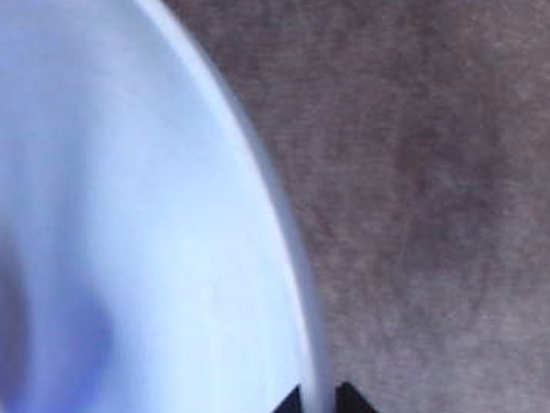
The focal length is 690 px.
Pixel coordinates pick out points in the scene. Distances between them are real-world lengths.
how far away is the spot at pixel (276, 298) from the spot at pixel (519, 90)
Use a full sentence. Going straight from the spot at pixel (519, 90) to the spot at pixel (276, 298) covers 10.7 cm.
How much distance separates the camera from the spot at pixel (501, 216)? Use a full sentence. Seen from the camera, the spot at pixel (501, 216) lies at a depth of 19.5 cm.
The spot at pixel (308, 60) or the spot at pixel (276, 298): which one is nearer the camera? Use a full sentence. Between the spot at pixel (308, 60) and the spot at pixel (276, 298), the lens is nearest to the spot at pixel (276, 298).
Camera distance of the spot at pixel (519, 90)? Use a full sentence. The camera depth at the spot at pixel (519, 90) is 19.4 cm.
